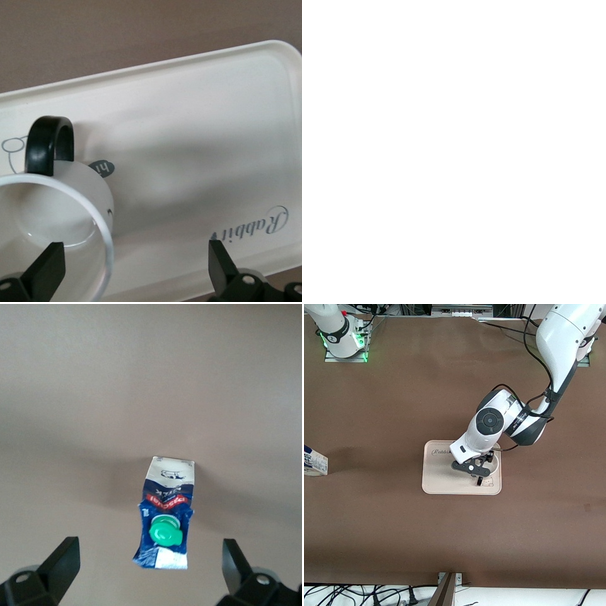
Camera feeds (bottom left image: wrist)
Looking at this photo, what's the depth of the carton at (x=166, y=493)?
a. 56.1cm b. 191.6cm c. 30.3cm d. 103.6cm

c. 30.3cm

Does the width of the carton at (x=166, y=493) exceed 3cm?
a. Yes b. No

a. Yes

